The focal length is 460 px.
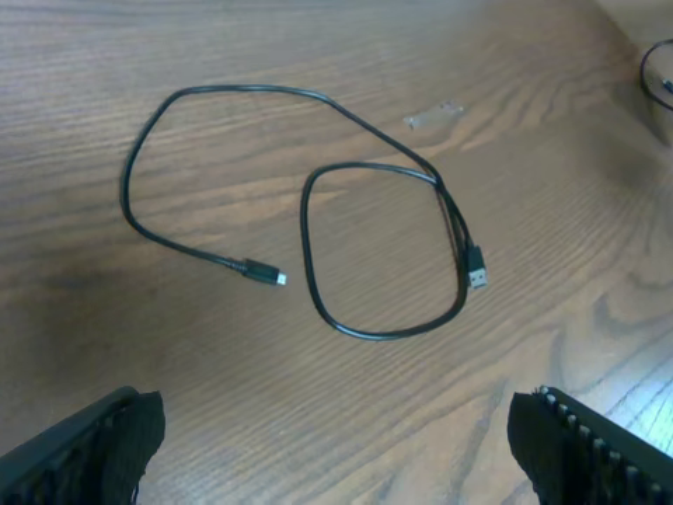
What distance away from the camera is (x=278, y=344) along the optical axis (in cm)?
28.0

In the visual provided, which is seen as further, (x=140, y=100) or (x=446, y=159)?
(x=446, y=159)

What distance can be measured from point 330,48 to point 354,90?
51mm

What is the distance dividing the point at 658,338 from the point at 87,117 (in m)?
0.506

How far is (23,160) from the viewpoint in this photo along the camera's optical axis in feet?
0.890

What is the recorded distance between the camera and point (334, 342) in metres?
0.294

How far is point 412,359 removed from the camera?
0.310m

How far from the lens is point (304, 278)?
307 mm

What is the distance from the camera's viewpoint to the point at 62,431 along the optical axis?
7.1 cm

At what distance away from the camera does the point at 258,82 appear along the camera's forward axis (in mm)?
371

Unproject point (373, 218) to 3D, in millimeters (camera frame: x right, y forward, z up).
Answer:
(29, 353, 26)

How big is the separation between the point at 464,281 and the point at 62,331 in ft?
0.895

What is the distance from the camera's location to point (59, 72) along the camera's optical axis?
30.7 cm

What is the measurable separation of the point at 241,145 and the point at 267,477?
0.730ft

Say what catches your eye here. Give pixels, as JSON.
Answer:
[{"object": "black cable", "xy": [435, 174]}]

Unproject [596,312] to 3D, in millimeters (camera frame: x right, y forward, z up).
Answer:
(231, 400, -53)

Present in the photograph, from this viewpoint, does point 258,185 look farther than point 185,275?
Yes

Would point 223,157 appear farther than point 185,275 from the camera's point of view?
Yes
